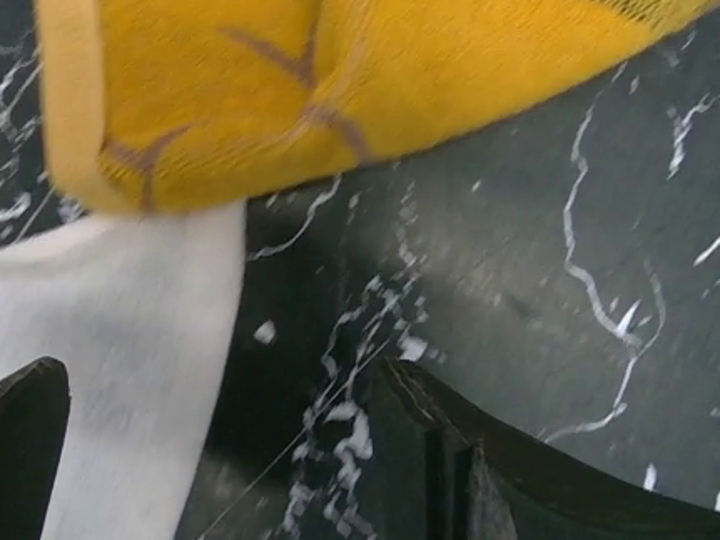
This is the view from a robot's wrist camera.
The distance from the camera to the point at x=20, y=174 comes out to 17.9 cm.
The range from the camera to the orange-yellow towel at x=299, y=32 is 16.8 cm.
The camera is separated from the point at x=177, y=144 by 16.1 cm.
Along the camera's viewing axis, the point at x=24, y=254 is 18.0 cm out.
